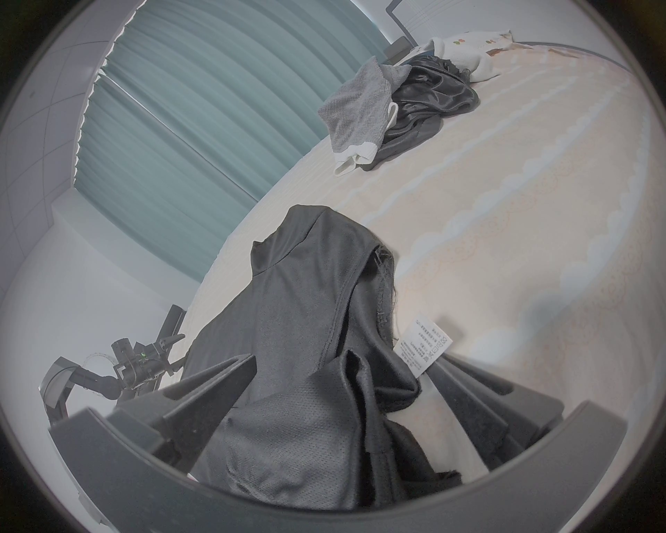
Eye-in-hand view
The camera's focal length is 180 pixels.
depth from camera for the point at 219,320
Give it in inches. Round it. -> Close to 13 inches.
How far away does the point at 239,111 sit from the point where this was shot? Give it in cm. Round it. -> It's 103 centimetres away.
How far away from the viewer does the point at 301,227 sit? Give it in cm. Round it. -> Roughly 28 centimetres from the viewpoint.
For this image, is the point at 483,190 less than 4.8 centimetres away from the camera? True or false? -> False.
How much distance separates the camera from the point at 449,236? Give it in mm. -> 110 millimetres.
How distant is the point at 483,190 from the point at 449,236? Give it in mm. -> Close to 51 millimetres.
